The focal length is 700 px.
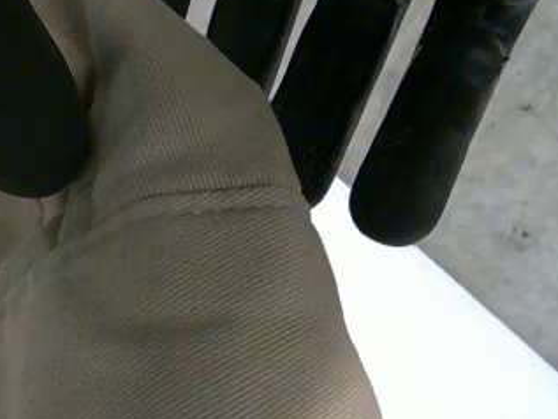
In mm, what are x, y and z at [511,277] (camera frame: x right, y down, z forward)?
(219, 65, 696)

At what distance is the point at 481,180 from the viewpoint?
2.286 ft

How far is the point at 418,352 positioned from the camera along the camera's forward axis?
1.778 feet

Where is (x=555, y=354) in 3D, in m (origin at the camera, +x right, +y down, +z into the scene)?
(0.257, 0.137, 0.686)

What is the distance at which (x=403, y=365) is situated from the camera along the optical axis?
512 millimetres

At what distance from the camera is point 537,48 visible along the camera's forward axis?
660 millimetres

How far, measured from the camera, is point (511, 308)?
69.9cm

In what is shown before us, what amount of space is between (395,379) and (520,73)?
0.332m

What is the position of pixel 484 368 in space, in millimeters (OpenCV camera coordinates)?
(167, 131, 593)

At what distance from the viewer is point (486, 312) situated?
702 millimetres

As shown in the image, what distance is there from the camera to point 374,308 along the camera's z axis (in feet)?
1.816

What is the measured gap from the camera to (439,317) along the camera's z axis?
619 mm

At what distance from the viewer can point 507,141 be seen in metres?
0.682
